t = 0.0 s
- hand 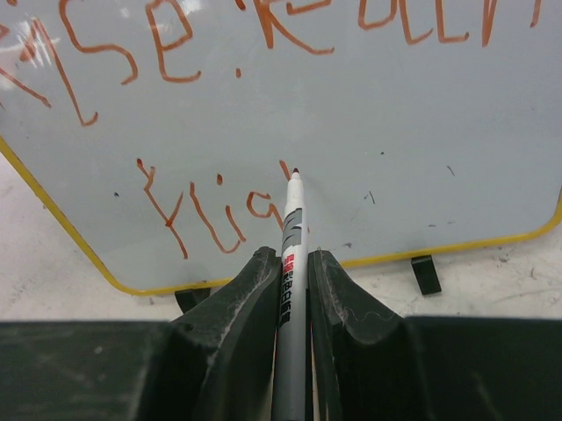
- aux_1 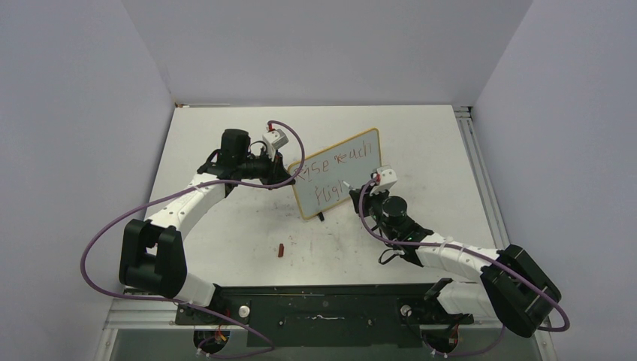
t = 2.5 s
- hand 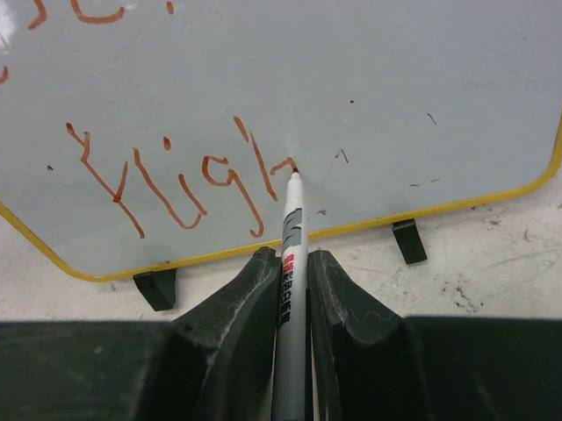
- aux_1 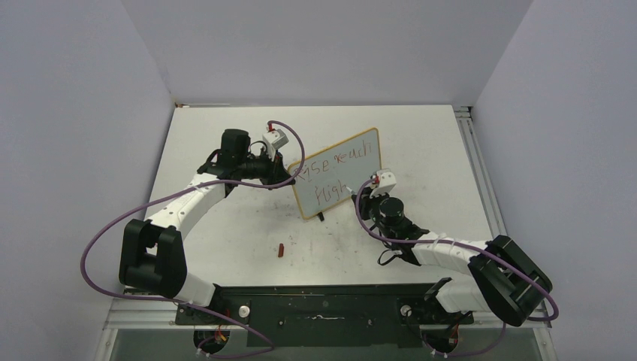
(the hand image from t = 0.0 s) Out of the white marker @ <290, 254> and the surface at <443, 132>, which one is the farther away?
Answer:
the surface at <443, 132>
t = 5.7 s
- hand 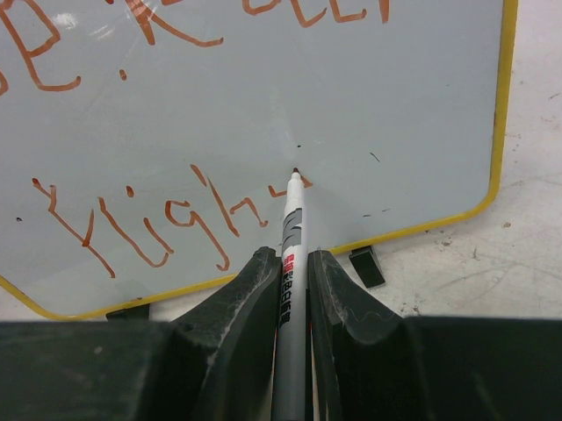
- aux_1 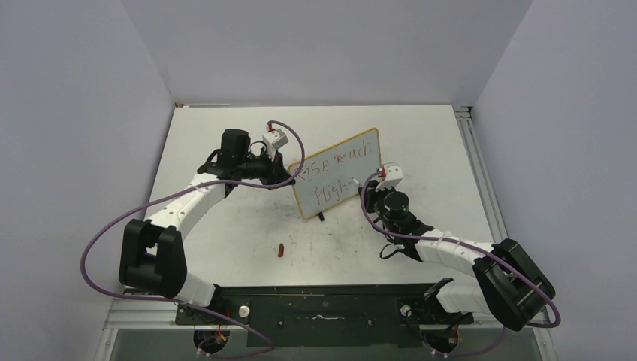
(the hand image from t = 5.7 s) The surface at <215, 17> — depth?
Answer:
14.8 cm
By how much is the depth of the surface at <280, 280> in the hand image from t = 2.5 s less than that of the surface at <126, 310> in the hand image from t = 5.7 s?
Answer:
13.7 cm
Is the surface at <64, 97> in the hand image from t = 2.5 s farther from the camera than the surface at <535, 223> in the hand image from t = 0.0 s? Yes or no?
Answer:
no
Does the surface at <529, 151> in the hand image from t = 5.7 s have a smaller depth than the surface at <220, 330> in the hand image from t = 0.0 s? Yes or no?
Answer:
no
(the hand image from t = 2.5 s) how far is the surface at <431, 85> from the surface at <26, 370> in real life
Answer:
17.2 cm
